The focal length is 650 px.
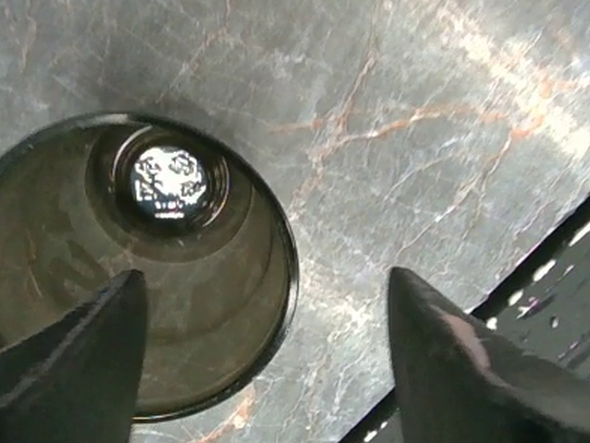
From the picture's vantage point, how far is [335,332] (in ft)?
0.93

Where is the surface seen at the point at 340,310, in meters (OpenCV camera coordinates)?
(0.019, 0.038, 0.281)

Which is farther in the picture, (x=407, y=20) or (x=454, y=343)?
(x=407, y=20)

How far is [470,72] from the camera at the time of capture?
250mm

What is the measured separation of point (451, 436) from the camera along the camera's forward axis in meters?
0.10

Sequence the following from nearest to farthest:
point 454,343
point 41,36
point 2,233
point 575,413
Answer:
point 575,413 < point 454,343 < point 2,233 < point 41,36

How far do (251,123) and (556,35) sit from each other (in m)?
0.12

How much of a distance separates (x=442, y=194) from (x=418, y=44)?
0.06 meters

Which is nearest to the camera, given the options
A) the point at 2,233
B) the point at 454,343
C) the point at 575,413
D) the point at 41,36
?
the point at 575,413

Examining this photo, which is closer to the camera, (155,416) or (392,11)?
(155,416)

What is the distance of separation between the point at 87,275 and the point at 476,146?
156mm

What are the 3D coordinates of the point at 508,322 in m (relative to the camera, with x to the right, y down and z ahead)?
(0.092, 0.044, 0.287)

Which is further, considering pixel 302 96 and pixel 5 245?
pixel 302 96

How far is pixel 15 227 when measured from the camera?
0.18m

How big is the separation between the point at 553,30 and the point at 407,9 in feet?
0.18

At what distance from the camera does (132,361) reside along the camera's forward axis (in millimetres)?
127

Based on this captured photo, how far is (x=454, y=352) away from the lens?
3.79 inches

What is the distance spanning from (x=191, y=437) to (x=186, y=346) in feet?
0.37

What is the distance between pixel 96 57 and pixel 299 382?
0.16m

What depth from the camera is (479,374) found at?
8.8 cm

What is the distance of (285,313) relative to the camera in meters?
0.17

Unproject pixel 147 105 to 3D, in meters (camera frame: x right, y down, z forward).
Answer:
(-0.057, -0.044, 0.246)

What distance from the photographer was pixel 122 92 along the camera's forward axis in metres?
0.24
